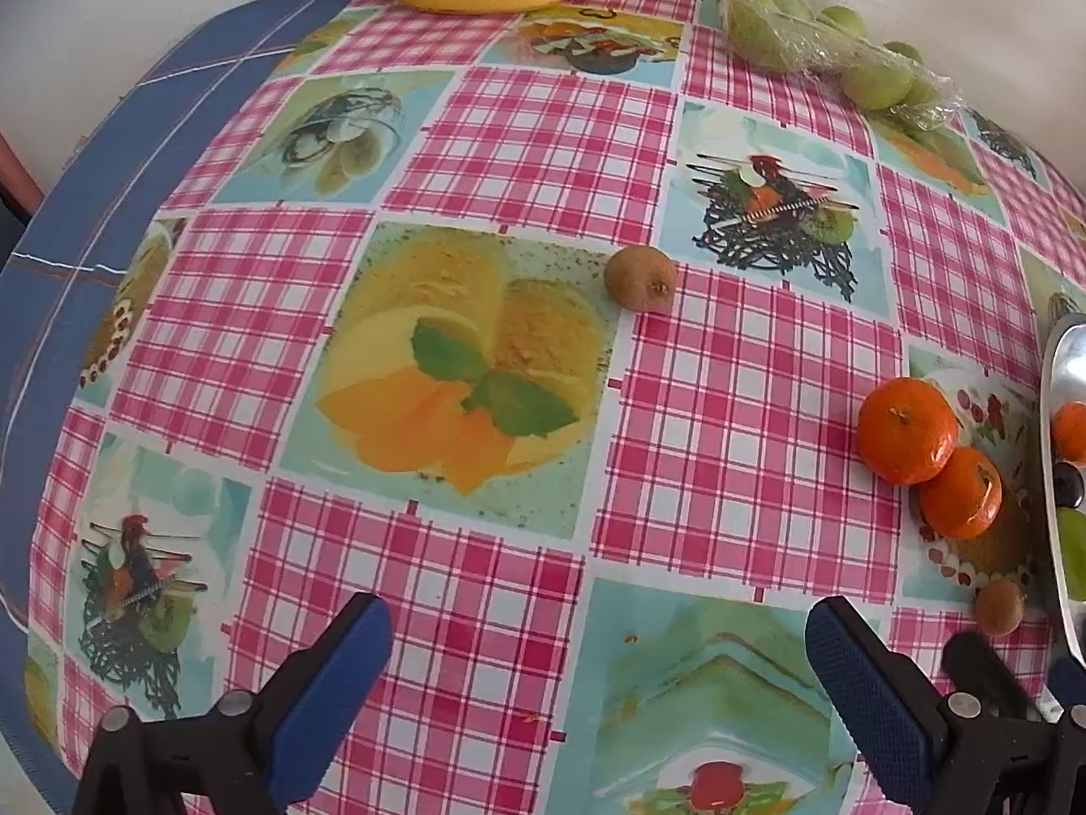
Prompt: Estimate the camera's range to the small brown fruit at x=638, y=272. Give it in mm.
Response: About 167 millimetres

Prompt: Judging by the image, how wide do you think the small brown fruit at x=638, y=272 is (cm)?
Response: About 2.6 centimetres

